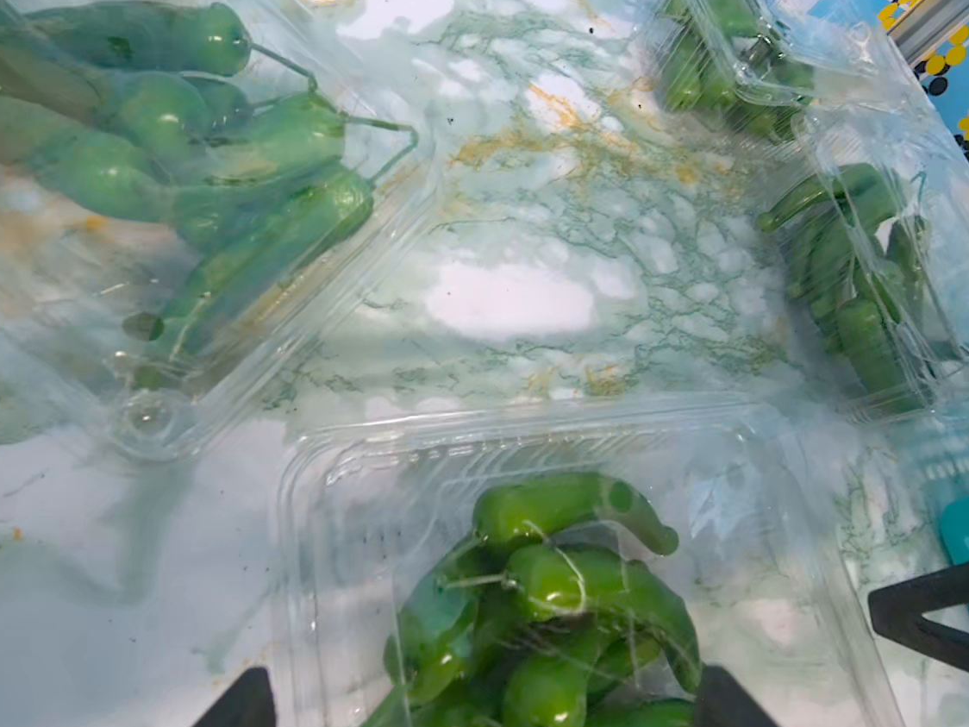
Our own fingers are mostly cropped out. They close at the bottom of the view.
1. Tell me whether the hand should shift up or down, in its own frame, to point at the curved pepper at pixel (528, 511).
Move down.
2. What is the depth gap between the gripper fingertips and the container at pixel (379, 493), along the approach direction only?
About 0.104 m, forward only.
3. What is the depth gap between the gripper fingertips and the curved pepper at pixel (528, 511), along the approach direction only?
About 0.088 m, forward only.
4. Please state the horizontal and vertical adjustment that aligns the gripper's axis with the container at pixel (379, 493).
The gripper should go 0.033 m left and 0.042 m down.
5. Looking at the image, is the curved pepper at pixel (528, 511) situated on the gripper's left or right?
I'd say right.
